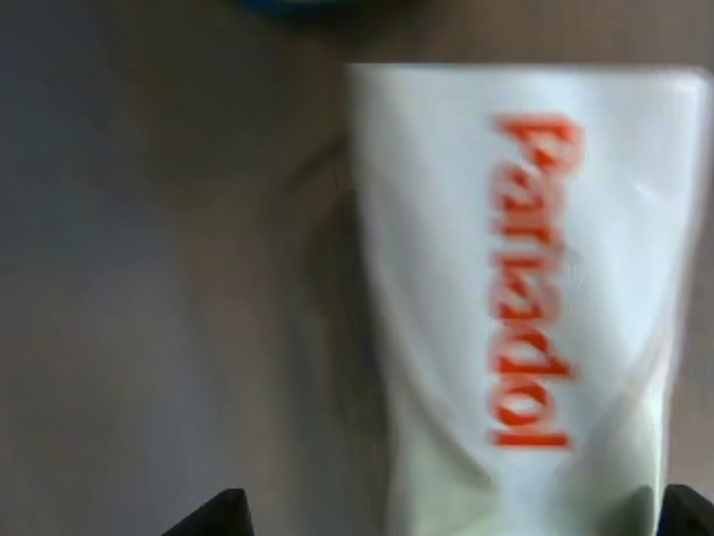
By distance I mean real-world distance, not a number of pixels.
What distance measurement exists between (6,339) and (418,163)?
0.349ft

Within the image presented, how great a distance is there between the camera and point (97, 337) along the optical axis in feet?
0.475

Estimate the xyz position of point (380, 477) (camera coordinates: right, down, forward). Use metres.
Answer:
(0.005, 0.046, 0.139)

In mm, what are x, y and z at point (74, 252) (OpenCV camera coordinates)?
(-57, -3, 141)

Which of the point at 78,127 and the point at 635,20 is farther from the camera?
the point at 78,127

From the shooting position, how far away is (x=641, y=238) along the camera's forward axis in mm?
85

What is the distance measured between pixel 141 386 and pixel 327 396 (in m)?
0.040

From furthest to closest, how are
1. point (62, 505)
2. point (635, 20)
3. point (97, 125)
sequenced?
point (62, 505) > point (97, 125) > point (635, 20)

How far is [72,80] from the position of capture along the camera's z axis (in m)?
0.134

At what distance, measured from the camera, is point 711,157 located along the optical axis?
4.45 inches

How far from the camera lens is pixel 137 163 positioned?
135 millimetres

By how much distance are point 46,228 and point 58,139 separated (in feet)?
0.060

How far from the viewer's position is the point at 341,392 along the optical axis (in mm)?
137

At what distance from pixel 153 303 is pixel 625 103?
10.1 cm

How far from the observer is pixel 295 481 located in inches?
5.64

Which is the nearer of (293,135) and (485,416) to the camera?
(485,416)

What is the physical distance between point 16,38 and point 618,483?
0.134 meters

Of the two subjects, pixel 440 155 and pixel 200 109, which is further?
pixel 200 109

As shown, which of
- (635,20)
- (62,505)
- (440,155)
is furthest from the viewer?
(62,505)

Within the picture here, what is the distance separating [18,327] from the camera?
5.81 inches

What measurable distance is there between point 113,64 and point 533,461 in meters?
0.106

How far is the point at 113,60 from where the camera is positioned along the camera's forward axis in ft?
0.431

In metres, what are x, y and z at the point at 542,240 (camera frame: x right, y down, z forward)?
(0.026, -0.004, 0.086)
